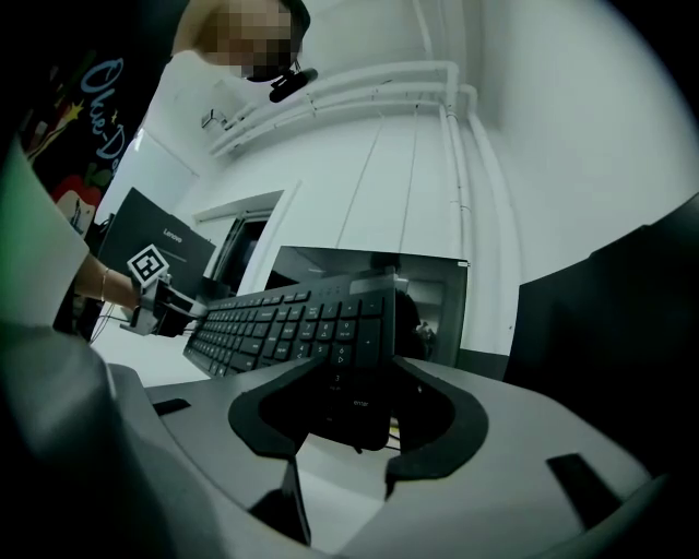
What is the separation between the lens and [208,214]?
1.675 m

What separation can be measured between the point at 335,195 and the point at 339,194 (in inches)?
0.84

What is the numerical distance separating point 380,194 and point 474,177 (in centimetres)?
52.4

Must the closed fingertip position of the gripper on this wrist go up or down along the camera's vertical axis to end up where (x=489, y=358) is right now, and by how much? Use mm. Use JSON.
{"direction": "down", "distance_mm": 167}

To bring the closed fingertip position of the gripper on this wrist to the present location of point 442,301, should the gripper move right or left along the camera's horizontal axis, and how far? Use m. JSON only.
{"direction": "right", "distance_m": 0.199}

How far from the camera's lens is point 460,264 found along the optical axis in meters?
0.358

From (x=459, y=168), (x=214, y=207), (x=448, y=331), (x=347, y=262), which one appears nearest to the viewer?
(x=448, y=331)

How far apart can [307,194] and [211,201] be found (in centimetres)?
179.8

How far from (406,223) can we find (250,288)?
2.976 ft

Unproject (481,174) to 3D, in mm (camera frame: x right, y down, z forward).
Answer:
(674, -562, 687)

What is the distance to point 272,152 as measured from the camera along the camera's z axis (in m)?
1.522

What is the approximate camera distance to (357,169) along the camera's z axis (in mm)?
955

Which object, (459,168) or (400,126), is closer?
(459,168)

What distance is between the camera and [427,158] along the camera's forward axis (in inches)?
33.02

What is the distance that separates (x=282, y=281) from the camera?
0.525m

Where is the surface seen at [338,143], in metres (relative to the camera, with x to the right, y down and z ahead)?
(-0.161, -1.119, 1.157)

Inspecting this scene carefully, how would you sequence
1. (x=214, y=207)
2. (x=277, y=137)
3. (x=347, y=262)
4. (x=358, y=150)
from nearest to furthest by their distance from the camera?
(x=347, y=262) < (x=358, y=150) < (x=214, y=207) < (x=277, y=137)

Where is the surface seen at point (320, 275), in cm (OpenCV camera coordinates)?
(-10.8, -0.4, 47.9)

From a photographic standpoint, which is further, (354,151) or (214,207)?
(214,207)

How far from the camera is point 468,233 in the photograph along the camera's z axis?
54.9 cm

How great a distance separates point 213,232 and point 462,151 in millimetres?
2488

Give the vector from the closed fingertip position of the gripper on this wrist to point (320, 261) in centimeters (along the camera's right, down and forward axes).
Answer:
(-10.5, -10.1, 39.1)

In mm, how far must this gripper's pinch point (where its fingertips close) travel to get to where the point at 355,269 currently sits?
349

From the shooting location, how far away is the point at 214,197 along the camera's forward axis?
65.48 inches

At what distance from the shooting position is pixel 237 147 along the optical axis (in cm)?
194.1

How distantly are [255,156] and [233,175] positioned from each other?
39.1cm

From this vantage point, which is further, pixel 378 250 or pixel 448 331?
pixel 378 250
